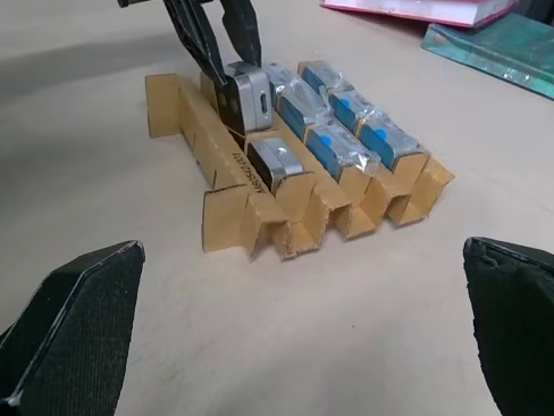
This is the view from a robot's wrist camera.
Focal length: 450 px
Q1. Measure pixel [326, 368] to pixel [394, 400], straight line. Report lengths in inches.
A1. It comes to 1.4 inches.

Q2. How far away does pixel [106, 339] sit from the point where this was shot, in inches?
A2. Roughly 3.1 inches from the viewpoint.

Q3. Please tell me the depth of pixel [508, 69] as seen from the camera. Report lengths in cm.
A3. 54.4 centimetres.

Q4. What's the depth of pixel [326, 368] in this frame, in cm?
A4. Roughly 22.6 centimetres.

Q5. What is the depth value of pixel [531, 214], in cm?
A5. Depth: 35.5 centimetres.

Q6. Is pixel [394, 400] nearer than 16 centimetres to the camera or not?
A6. no

